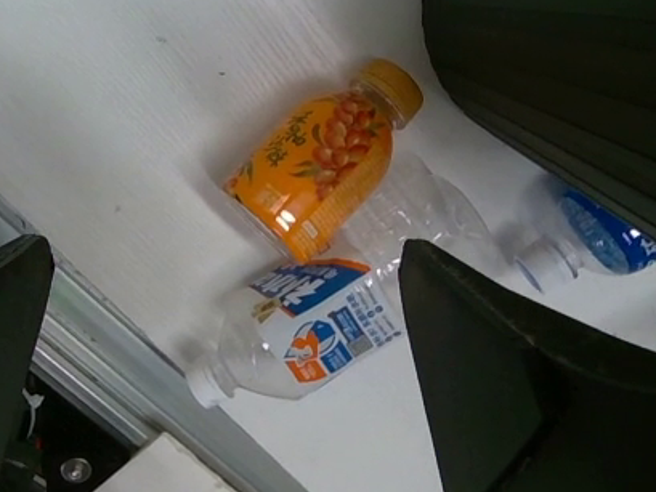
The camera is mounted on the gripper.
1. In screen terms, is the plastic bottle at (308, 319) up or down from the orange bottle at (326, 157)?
down
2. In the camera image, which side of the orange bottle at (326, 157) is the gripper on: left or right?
left
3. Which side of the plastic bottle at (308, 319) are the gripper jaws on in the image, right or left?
left
